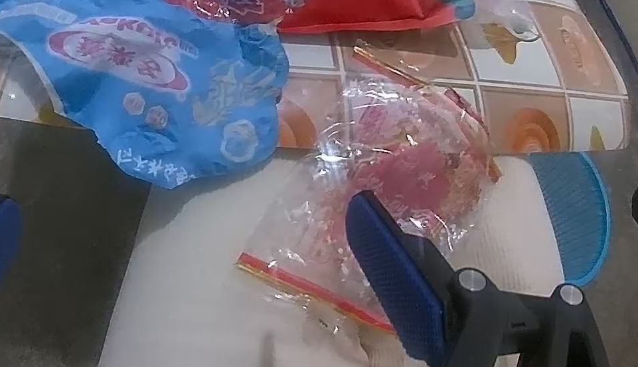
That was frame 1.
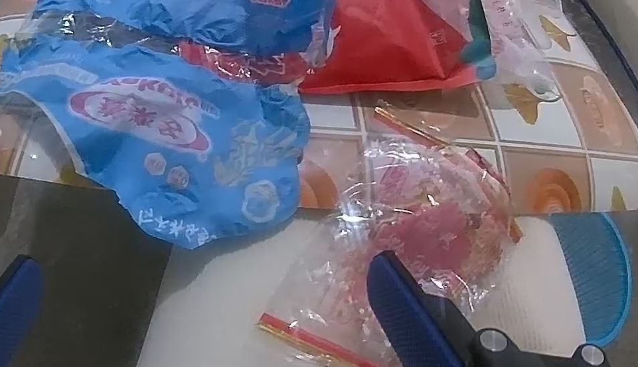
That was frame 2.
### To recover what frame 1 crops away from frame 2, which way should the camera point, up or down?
up

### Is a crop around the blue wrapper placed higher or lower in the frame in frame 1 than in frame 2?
higher

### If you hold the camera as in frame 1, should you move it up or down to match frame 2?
up

